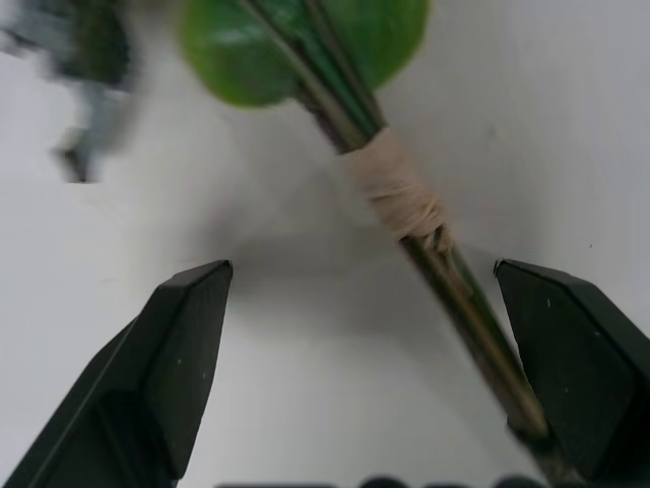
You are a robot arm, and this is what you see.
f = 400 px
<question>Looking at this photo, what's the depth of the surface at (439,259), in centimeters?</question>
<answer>9 cm</answer>
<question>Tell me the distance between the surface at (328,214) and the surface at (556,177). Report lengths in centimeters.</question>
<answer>6 cm</answer>
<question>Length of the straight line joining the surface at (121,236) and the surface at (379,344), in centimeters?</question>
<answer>8 cm</answer>
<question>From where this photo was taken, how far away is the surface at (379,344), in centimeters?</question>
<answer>11 cm</answer>
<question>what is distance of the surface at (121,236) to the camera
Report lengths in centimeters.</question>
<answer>11 cm</answer>
